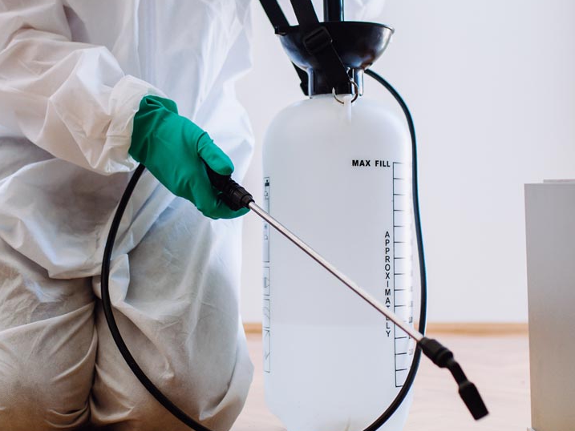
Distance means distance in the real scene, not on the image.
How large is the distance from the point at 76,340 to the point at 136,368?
0.33 feet

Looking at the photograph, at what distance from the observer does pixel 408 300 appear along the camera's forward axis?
3.40ft

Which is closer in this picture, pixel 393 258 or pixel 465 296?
pixel 393 258

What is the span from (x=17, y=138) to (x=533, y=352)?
2.20 feet

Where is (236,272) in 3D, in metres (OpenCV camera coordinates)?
(-0.06, 0.07, 1.10)

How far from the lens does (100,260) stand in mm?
1026

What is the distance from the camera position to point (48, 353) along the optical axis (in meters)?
0.98

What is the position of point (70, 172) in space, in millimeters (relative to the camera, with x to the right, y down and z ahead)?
(-269, -53, 1064)

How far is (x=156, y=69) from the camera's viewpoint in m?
1.08

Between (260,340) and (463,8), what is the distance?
2.83 feet

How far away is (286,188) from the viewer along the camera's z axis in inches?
39.1

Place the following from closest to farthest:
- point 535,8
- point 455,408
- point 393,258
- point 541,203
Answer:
point 541,203 → point 393,258 → point 455,408 → point 535,8

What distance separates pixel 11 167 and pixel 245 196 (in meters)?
0.37

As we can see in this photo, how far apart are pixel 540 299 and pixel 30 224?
560 millimetres

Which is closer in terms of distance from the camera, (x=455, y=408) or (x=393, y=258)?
(x=393, y=258)

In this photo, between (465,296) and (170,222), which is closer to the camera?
(170,222)

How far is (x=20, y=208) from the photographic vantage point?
1.00 metres

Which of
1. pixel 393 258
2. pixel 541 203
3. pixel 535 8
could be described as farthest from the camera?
pixel 535 8

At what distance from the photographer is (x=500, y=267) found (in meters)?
1.98

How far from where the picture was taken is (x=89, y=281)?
3.49 ft

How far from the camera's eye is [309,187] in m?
0.98

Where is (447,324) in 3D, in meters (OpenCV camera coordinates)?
(0.35, 0.24, 1.97)

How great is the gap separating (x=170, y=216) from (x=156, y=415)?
0.25 metres
